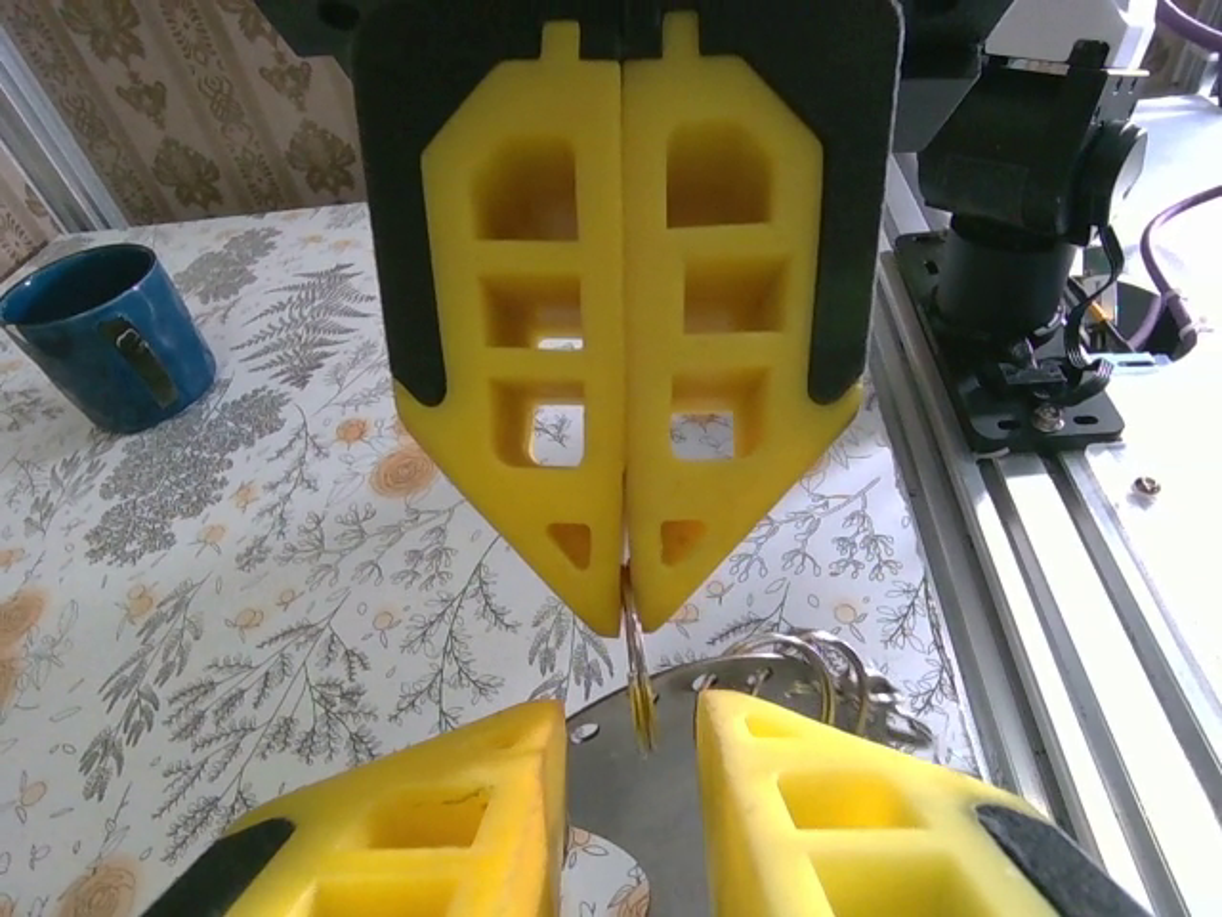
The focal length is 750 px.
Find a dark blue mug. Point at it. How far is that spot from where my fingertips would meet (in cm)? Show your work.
Where the fingertips would meet: at (631, 732), depth: about 9.4 cm
Dark blue mug: at (100, 316), depth: about 40.5 cm
Forward = object depth - fingertip depth = 40.5 - 9.4 = 31.1 cm
Right of the fingertips: about -28.6 cm
Down from the fingertips: about -11.3 cm
Total distance = sqrt(forward^2 + right^2 + down^2) = sqrt(31.1^2 + (-28.6)^2 + (-11.3)^2) = 43.7 cm
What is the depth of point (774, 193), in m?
0.075
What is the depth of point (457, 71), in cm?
7.3
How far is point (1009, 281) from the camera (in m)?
0.368
